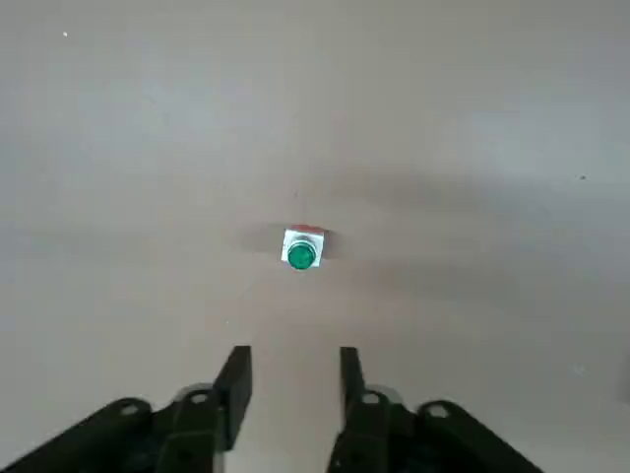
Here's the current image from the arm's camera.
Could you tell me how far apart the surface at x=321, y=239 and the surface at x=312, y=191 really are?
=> 0.063 meters
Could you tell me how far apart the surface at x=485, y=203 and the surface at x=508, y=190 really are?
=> 0.026 meters
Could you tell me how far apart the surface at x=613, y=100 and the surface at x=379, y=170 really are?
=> 0.240 meters
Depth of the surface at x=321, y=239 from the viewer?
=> 0.356 meters
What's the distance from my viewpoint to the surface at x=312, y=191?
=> 0.394 meters
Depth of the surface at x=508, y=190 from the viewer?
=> 0.395 meters
